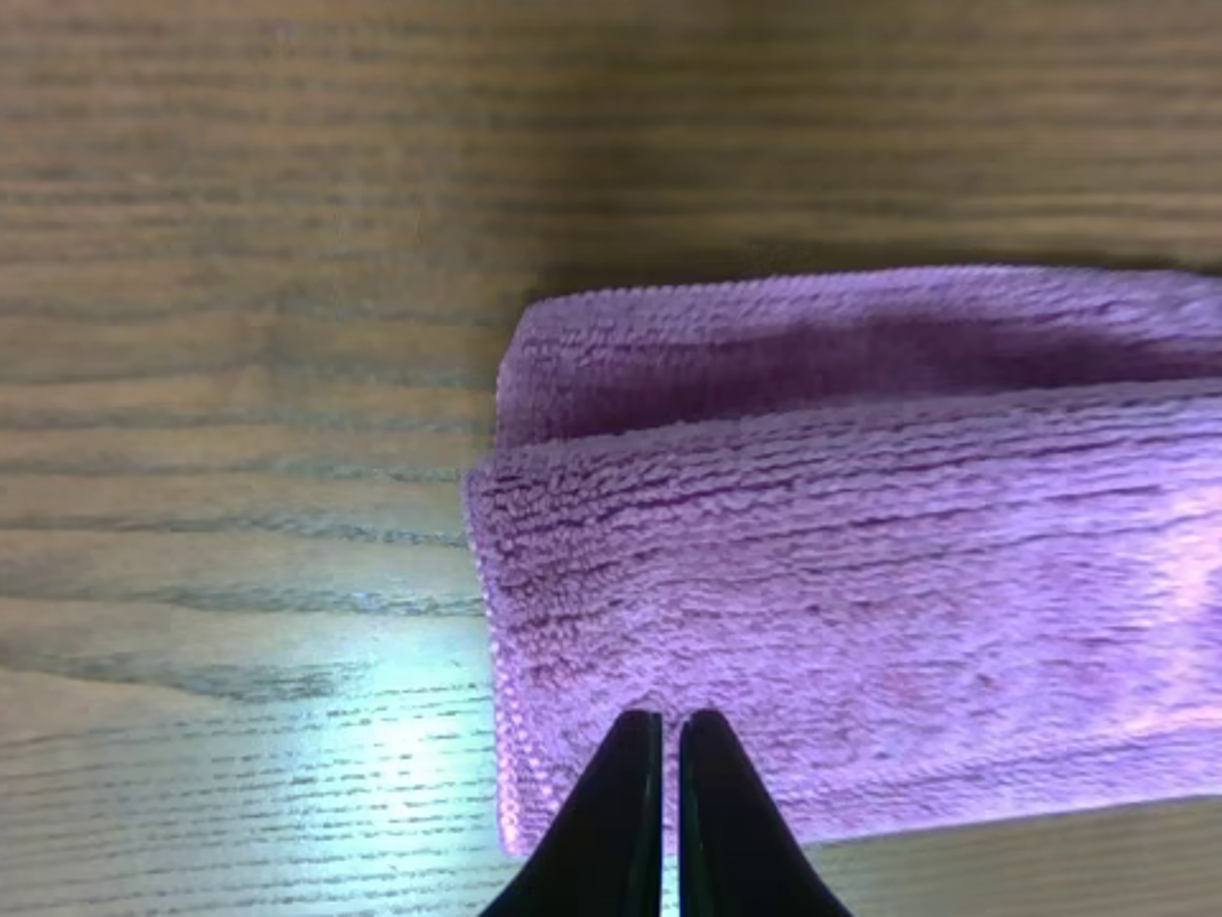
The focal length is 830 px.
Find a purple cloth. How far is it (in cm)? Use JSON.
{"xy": [1019, 523], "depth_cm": 15.3}
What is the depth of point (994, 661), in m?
0.16
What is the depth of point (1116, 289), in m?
0.17
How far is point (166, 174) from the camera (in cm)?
15.9
